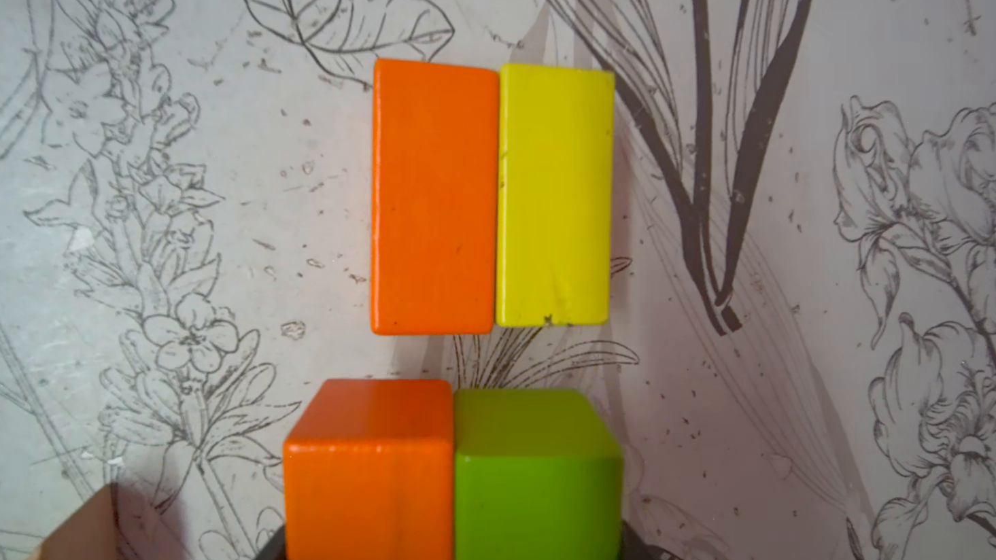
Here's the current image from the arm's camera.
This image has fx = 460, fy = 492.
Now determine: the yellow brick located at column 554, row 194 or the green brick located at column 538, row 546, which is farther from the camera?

yellow brick

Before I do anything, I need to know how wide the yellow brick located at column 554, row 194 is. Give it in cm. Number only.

2.9

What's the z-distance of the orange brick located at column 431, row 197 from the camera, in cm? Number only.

10.7

